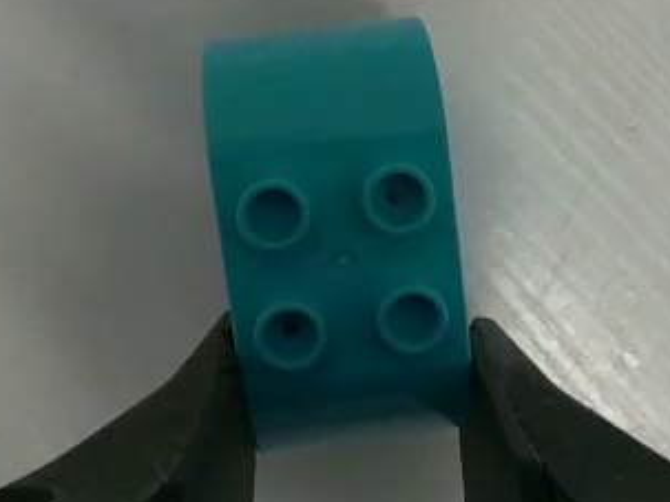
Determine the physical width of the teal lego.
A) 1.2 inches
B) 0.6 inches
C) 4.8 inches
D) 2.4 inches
A)

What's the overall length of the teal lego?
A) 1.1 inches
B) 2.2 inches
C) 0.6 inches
B)

